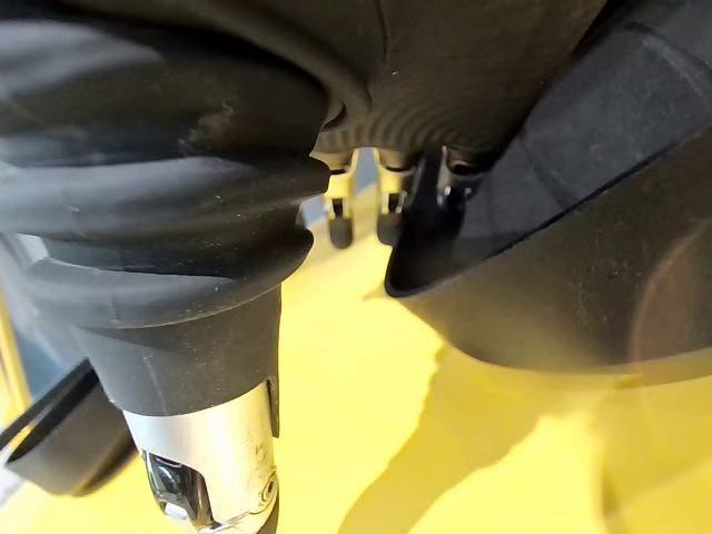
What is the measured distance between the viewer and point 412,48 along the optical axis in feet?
0.204

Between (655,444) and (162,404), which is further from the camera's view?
(655,444)

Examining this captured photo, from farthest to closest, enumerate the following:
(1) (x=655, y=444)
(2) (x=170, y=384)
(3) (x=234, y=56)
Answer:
(1) (x=655, y=444) > (2) (x=170, y=384) > (3) (x=234, y=56)

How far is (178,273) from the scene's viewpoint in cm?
5.7

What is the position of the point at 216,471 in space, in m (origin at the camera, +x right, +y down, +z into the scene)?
(-0.031, 0.045, 0.079)

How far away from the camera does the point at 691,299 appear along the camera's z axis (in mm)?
81

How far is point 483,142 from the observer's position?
0.108 metres

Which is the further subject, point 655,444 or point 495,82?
point 655,444

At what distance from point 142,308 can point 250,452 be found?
0.048 m

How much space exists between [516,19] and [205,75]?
0.059 m

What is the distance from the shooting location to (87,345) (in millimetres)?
63

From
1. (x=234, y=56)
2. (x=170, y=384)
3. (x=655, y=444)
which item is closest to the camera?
(x=234, y=56)

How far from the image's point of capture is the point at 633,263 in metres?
0.084

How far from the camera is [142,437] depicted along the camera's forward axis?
0.074 meters

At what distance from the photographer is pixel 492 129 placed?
0.320ft

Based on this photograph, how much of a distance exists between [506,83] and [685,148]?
3.9 cm

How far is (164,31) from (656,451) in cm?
16.9

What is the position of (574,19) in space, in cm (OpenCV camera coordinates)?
(4.6, -5.3, 6.7)

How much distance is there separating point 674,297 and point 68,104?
12.6 centimetres

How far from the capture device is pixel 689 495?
9.9 cm

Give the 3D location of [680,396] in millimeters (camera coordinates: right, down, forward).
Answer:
(119, 42, 119)

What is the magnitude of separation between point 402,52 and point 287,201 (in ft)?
0.116
